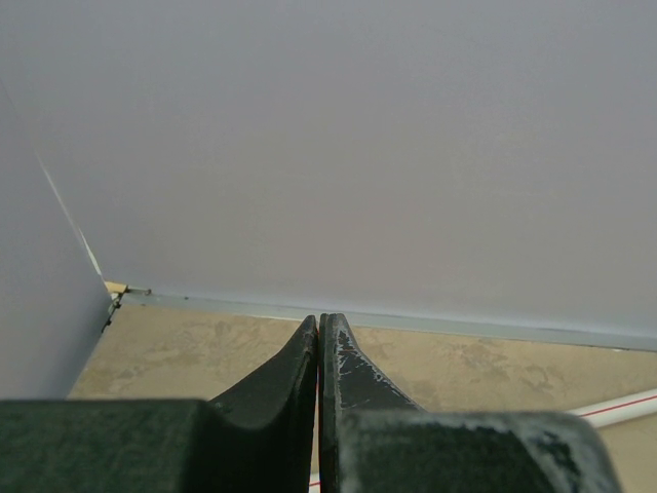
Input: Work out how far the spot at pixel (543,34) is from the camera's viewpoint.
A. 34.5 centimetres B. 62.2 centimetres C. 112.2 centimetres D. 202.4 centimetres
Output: A.
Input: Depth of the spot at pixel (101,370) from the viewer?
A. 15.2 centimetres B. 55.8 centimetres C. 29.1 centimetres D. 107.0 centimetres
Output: B.
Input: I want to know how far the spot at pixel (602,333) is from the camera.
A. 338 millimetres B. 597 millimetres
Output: B.
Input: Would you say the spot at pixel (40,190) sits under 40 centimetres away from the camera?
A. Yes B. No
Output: B.
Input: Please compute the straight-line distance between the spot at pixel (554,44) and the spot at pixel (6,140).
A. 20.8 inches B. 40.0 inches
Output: A.
